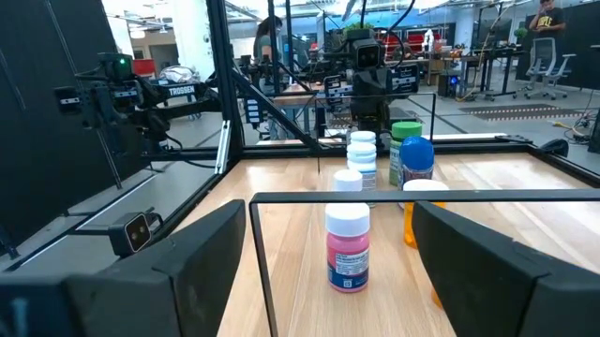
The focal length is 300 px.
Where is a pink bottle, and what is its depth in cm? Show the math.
Pixel: (349, 248)
Edges: (326, 247), (368, 247)
Apparent span = 368 - 326 = 42 px
Real span ≈ 3.8 cm
Distance from the camera = focal length × real span / apparent span = 300 × 3.8 / 42 = 27.1 cm
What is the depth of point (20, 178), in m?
1.711
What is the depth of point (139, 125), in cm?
79.4
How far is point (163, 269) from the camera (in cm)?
6.1
